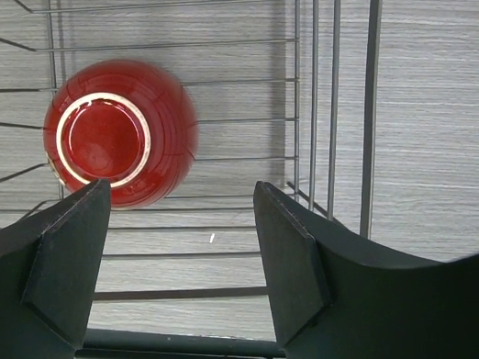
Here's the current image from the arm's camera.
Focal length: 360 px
**Check whether the red bowl at (121, 122) lies right of the TCP. Reply YES or NO.**
NO

**how far in front of the tool tip is the red bowl at (121, 122), along the approach
(in inches)**
2.7

